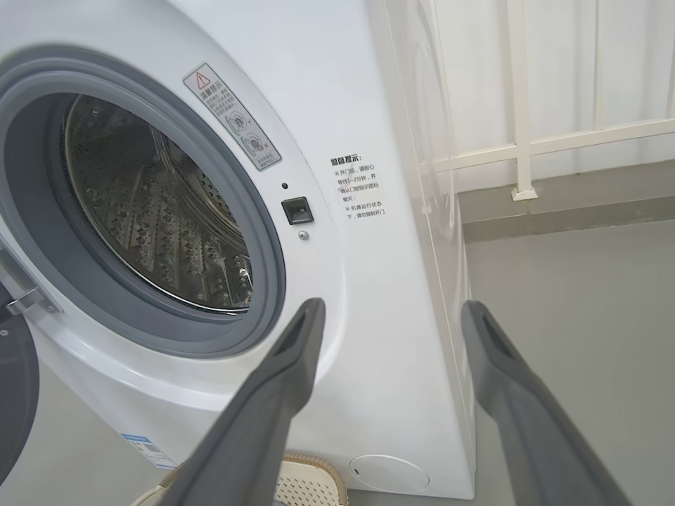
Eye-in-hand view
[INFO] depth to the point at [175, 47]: 244 mm
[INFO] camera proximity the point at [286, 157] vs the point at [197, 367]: The point at [286, 157]
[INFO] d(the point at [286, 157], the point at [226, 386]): 331 mm
